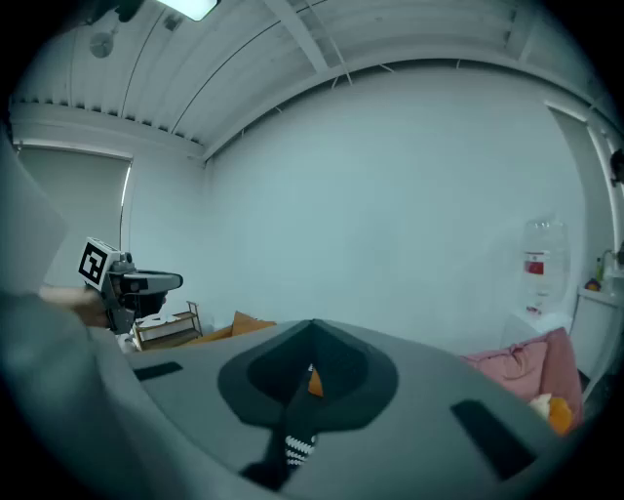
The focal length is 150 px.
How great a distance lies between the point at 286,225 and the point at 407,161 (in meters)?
0.927

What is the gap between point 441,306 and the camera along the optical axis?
2.130ft

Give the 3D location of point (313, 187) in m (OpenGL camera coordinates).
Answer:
(0.007, 0.427, -1.004)

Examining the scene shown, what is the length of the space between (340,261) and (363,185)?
1.640 feet

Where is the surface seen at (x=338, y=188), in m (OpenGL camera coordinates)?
(0.173, 0.388, -0.920)

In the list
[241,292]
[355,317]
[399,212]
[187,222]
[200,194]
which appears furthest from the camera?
[200,194]

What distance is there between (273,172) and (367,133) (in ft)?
2.631

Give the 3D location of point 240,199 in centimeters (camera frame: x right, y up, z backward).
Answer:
(-73.5, 49.3, -137.6)

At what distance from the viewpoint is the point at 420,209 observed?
0.705 meters

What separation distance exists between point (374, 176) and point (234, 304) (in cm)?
174.5

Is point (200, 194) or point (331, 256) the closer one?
point (331, 256)

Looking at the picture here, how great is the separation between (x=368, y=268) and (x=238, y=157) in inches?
67.92

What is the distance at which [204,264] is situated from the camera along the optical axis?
1.750 meters

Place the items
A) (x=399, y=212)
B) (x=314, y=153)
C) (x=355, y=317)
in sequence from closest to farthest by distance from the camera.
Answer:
(x=399, y=212), (x=355, y=317), (x=314, y=153)

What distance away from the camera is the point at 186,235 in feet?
4.953

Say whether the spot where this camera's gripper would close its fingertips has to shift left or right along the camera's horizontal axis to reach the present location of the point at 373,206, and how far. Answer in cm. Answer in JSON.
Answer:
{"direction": "right", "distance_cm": 37.4}

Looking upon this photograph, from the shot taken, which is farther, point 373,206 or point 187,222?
point 187,222

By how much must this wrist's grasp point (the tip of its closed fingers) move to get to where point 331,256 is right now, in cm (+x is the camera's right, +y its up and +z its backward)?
(13.4, -0.1, -84.3)

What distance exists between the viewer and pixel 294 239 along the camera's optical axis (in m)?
1.077

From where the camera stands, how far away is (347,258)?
903mm

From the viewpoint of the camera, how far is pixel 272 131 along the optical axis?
1.186 metres

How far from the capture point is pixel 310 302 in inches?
40.39

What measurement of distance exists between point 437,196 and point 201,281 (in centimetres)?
266.9

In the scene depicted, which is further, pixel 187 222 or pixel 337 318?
pixel 187 222

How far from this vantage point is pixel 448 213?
0.633 metres

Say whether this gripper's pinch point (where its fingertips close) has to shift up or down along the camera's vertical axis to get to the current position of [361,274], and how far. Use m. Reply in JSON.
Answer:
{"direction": "down", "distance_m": 0.111}

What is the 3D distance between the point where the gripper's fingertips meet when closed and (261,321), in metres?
1.214
